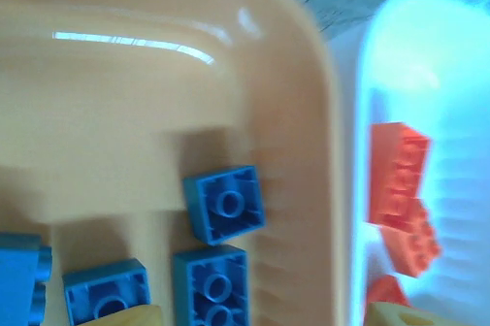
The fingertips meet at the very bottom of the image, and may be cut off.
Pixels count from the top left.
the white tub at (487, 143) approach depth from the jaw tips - 18.4 cm
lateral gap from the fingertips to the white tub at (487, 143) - 16.1 cm right
